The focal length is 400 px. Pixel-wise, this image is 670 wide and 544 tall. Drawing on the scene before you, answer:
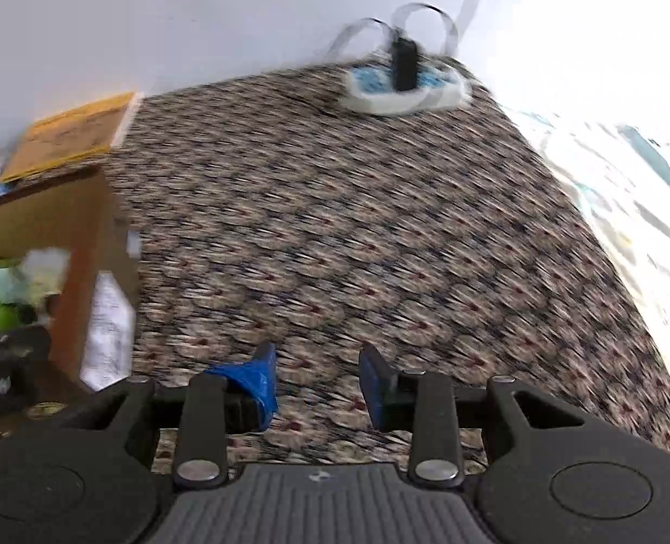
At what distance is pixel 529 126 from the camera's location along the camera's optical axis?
2.315ft

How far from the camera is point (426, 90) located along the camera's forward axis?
50.1 centimetres

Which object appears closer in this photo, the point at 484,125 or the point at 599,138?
the point at 484,125

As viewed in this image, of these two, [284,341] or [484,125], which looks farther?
[484,125]

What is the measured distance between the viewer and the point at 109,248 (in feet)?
1.017

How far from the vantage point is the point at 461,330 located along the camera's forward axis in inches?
12.58

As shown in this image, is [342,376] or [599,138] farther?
[599,138]

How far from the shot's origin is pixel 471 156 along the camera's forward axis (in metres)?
0.462

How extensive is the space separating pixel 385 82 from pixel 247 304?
0.372 metres

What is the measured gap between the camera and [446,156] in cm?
46.3

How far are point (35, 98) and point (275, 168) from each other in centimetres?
56.1

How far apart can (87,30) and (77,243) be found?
527 millimetres

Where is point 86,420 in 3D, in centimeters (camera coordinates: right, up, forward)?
(-5.0, -3.1, 6.6)

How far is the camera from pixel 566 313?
0.318m

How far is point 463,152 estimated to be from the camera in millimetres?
467

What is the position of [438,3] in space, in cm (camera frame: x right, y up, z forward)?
(18.6, 46.9, 58.4)

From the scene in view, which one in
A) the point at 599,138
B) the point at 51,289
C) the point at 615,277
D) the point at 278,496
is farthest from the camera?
the point at 599,138

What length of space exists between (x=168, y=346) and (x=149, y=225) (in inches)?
6.47

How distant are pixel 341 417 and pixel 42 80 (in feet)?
2.522

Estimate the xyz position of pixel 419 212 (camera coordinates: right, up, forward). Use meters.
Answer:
(0.087, 0.060, 0.406)

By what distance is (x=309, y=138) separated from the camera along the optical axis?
502 mm

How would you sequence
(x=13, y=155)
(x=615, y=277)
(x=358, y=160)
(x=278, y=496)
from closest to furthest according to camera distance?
(x=278, y=496) → (x=615, y=277) → (x=358, y=160) → (x=13, y=155)

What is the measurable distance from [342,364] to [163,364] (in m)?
0.148
